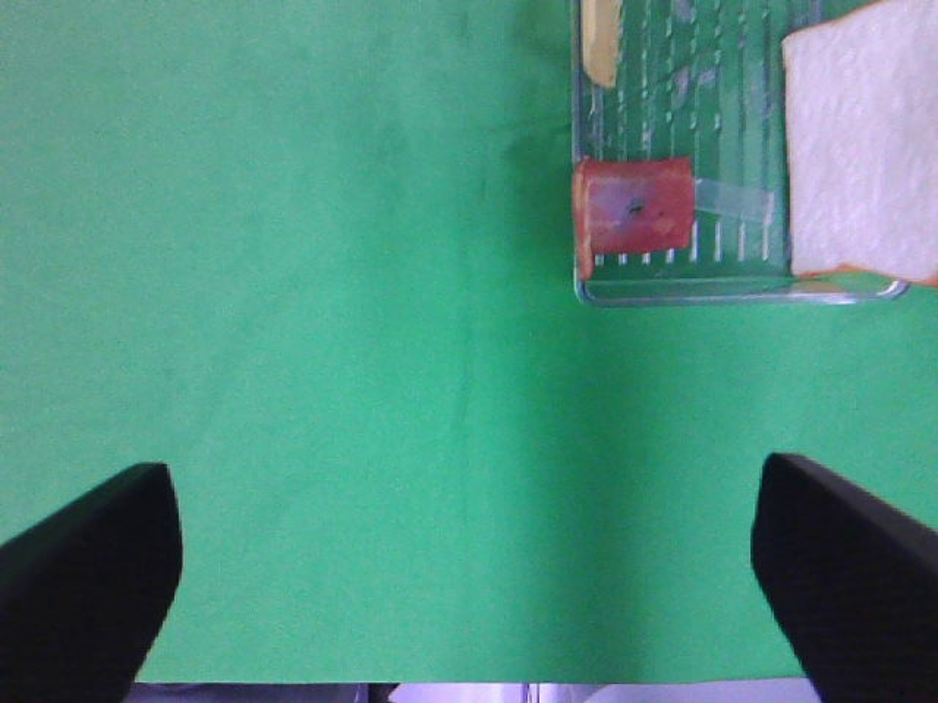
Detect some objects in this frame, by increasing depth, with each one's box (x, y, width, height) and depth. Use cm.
- clear plastic tray: [572, 0, 337, 306], 33.4 cm
- red block: [573, 158, 122, 122], 33.5 cm
- clear plastic piece: [695, 179, 80, 48], 33.8 cm

